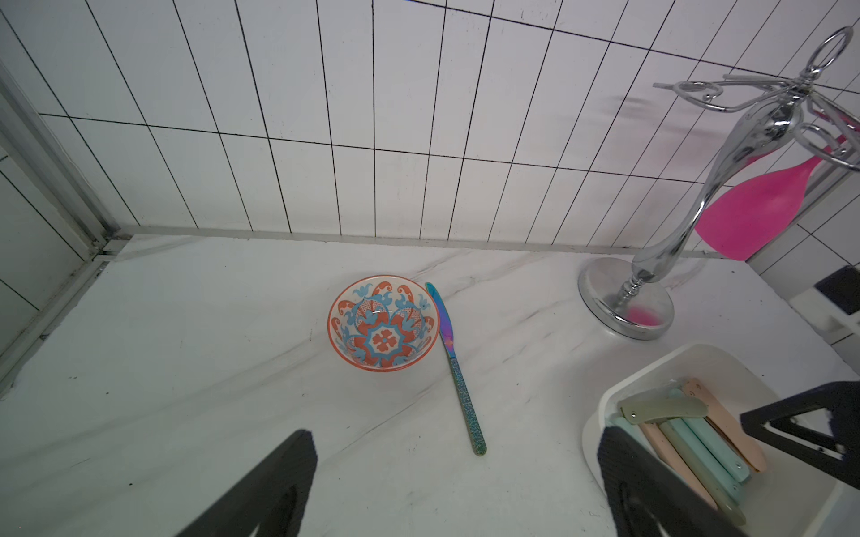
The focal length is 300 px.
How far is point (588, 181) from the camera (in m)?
0.512
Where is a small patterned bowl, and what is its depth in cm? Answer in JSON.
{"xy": [383, 316], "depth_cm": 38.5}
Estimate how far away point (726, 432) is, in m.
0.351
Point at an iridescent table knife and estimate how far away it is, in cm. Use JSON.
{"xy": [473, 426], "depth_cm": 32.2}
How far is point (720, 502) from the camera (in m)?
0.309
